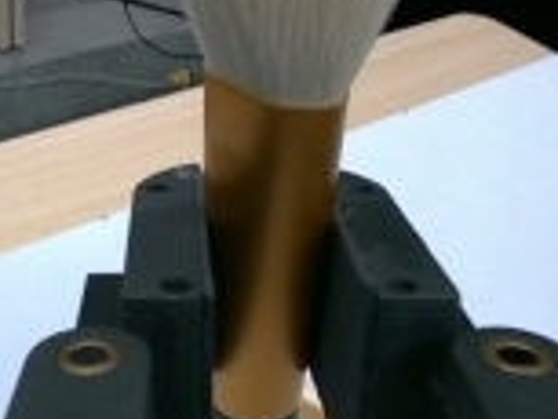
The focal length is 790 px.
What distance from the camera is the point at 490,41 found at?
0.500 m

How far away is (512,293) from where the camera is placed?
1.066ft

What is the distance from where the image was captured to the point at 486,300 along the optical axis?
32.3 centimetres

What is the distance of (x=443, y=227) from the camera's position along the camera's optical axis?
35.6 centimetres

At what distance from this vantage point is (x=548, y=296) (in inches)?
12.63

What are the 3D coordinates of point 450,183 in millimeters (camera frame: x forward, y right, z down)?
(378, 78, -12)

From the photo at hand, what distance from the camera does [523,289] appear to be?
0.325 m

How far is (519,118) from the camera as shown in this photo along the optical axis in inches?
16.06

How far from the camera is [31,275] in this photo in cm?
29.1

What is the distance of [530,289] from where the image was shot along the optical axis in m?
0.325
